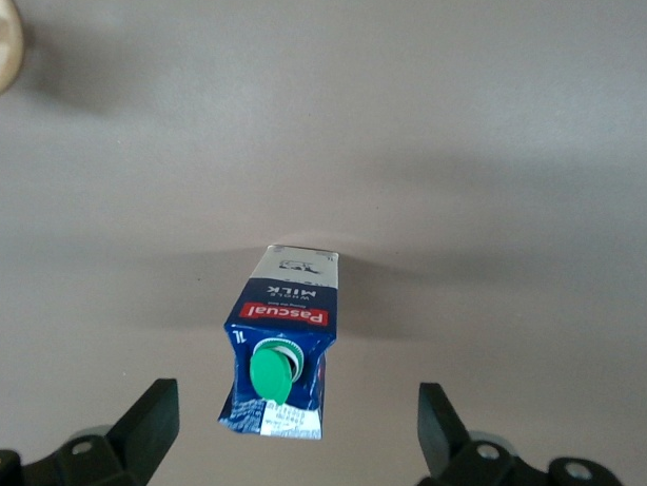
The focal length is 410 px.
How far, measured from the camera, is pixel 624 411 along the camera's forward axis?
1.556 ft

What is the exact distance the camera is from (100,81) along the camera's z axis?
400 mm

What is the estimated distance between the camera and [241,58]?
39.1cm

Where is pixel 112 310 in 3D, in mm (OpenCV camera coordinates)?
(-240, 77, 460)

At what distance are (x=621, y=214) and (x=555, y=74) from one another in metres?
0.16

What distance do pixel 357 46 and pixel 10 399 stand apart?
568mm

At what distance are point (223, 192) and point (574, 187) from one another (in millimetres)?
359

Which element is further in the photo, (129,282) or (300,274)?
(129,282)

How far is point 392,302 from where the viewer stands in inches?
17.66

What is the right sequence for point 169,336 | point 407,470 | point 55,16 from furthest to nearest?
1. point 407,470
2. point 169,336
3. point 55,16

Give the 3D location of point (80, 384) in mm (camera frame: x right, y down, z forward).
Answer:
(-292, 170, 485)

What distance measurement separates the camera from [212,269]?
44.5cm

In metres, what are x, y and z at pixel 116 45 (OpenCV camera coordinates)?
(-0.198, -0.188, 0.391)

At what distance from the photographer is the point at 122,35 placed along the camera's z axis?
38.8 centimetres

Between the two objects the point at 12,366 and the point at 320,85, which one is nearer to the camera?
the point at 320,85

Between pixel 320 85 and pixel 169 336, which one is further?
pixel 169 336

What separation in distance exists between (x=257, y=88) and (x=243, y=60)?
2.8 cm

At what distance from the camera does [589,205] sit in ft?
1.36

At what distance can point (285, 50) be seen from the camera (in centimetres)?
38.8

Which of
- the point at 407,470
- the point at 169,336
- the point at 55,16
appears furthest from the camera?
the point at 407,470

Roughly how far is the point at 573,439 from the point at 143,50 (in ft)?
2.11

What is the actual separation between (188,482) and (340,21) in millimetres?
565

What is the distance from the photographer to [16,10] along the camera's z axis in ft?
1.26
